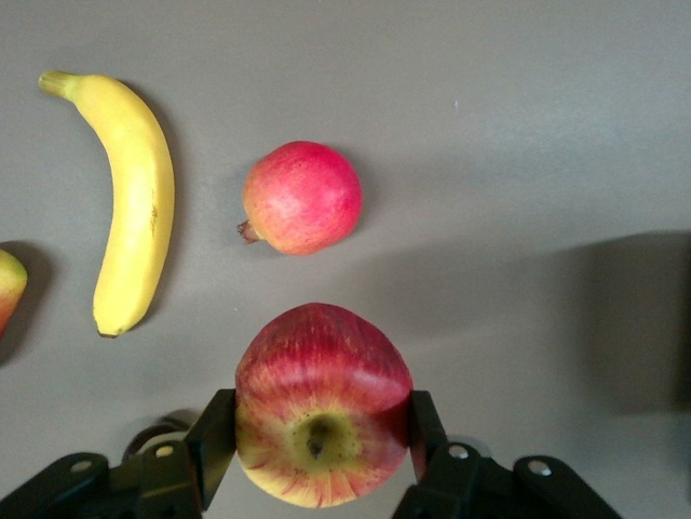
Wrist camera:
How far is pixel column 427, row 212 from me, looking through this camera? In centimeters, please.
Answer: about 32.7 cm
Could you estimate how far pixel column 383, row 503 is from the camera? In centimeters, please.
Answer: about 36.4 cm
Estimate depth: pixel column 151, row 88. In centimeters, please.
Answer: about 30.5 cm
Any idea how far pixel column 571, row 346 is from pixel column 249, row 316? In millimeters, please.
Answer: about 268 mm
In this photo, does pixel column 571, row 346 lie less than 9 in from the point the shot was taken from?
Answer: no
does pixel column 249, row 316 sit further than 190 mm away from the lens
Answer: yes
